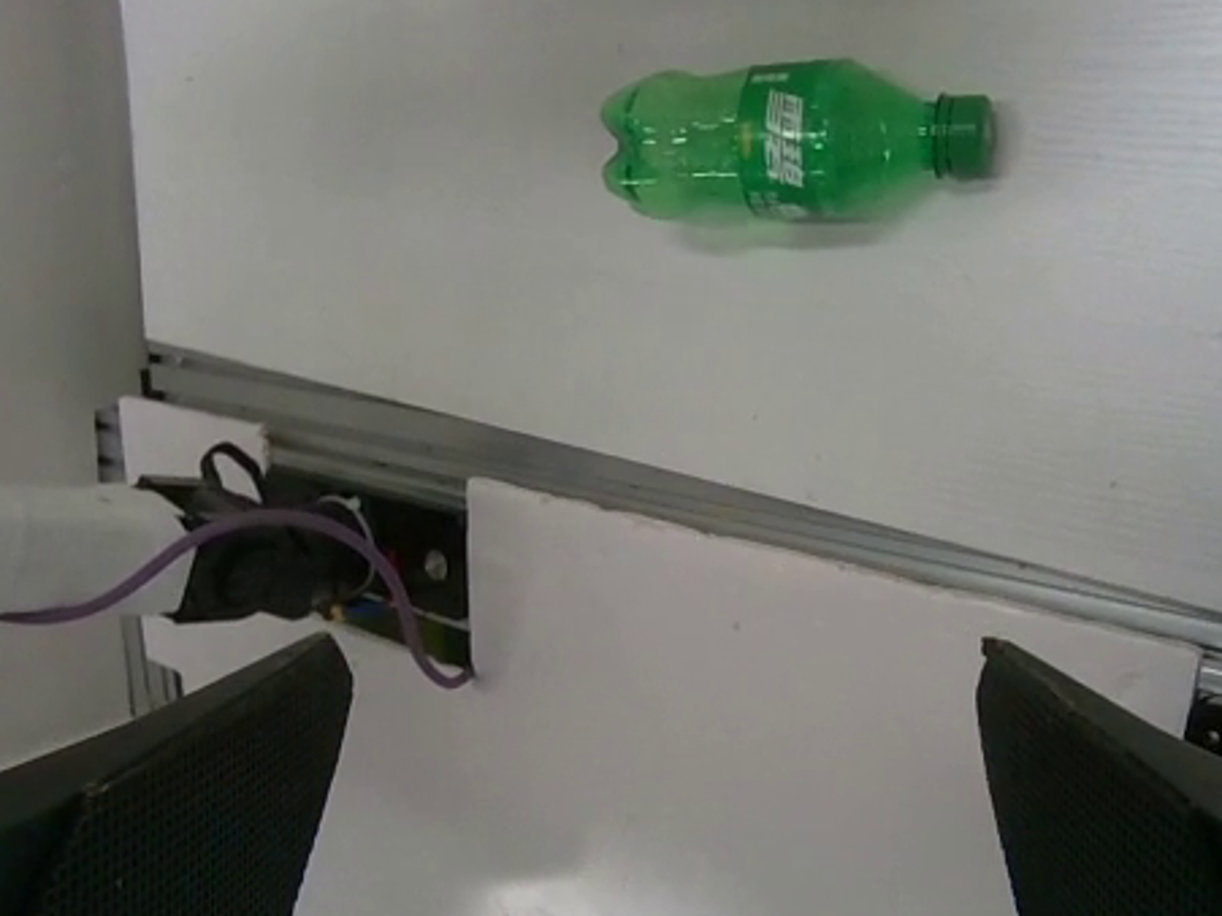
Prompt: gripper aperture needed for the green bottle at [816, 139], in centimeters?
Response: 5.9 centimeters.

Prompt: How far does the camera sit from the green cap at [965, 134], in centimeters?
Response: 40.8 centimeters.

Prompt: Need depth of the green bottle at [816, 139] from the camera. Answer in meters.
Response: 0.412 meters.

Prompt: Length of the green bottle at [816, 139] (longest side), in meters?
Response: 0.157 meters.

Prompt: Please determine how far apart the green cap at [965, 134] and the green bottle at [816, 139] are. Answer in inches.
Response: 2.3 inches.

